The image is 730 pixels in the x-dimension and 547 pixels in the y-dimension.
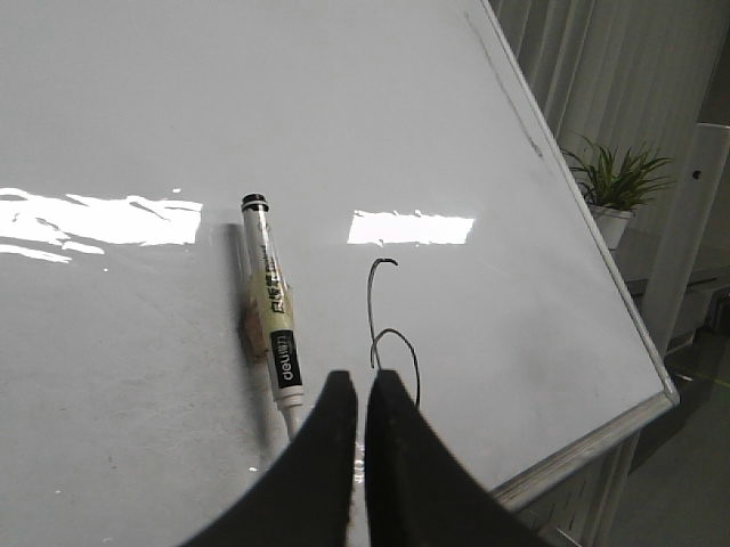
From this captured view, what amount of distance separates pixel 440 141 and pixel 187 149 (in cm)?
27.7

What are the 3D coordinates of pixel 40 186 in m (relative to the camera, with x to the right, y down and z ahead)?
(-0.147, -0.029, 0.257)

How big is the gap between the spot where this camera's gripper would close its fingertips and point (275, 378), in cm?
16.2

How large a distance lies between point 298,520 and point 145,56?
0.33 meters

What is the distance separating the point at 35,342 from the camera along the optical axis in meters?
0.23

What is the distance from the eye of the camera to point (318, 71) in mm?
448

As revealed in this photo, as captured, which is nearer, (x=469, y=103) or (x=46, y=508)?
(x=46, y=508)

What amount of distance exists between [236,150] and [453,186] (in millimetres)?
228

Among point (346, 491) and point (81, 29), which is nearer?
point (346, 491)

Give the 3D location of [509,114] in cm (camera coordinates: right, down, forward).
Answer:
(17.2, -16.4, 67.8)

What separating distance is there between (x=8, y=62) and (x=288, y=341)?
0.19 m

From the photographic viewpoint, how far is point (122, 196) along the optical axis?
0.28m

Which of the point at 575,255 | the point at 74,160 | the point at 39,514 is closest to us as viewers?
the point at 39,514

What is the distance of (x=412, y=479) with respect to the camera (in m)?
0.07

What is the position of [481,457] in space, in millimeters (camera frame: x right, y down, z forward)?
(78, 140, 383)

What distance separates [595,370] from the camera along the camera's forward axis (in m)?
0.54

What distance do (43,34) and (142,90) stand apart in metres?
0.05

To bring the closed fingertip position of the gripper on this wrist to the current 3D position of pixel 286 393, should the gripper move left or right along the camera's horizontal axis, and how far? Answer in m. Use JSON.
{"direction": "left", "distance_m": 0.037}

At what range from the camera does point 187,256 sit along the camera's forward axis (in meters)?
0.29

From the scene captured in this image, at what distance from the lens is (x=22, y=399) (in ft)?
0.71

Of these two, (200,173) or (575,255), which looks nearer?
(200,173)

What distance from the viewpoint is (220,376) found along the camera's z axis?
277 mm

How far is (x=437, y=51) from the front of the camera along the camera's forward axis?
61.9 centimetres

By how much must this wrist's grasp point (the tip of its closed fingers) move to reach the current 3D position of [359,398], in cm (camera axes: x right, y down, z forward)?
(-0.1, -0.7, -1.8)

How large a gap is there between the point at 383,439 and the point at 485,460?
323mm

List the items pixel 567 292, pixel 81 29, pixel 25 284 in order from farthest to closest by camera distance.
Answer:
pixel 567 292 → pixel 81 29 → pixel 25 284

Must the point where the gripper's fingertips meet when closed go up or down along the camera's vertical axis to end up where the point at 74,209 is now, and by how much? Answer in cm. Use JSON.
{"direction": "up", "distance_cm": 5.2}
